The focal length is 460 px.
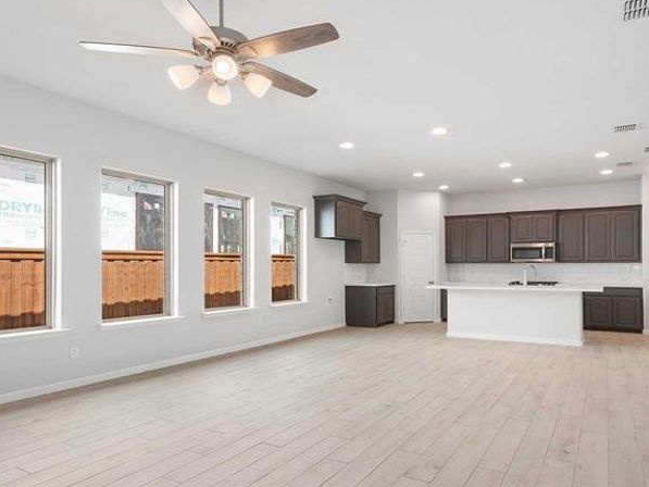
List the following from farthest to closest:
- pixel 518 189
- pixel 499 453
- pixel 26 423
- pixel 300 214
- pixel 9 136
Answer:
pixel 518 189 > pixel 300 214 > pixel 9 136 > pixel 26 423 > pixel 499 453

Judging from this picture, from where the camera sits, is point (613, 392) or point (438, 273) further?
point (438, 273)

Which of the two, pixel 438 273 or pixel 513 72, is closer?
pixel 513 72

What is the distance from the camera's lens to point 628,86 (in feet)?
13.9

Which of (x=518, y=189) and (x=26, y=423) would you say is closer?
(x=26, y=423)

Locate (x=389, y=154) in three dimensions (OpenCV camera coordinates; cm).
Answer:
(100, -130, 691)

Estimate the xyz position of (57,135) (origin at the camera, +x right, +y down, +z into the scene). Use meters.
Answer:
(-2.57, -1.02, 4.62)

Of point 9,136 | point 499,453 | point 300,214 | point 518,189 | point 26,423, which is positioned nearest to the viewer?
point 499,453

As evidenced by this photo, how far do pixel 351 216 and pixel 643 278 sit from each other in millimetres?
5487

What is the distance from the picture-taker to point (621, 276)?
28.3 ft

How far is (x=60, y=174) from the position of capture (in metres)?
4.62

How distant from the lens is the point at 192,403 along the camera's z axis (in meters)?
3.94

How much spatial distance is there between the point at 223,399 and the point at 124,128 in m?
3.15

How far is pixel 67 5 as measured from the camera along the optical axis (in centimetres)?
314

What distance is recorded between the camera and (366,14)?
3137 mm

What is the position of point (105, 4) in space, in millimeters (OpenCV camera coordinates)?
(-1390, -1515, 3119)

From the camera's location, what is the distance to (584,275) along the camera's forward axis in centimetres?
899

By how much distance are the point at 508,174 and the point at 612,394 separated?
4935 millimetres

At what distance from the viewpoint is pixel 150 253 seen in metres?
5.60

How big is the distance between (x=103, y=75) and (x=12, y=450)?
3.05 metres

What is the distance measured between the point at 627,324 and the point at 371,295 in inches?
185

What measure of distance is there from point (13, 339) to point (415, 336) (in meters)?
5.71

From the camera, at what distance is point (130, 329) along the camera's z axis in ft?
16.8
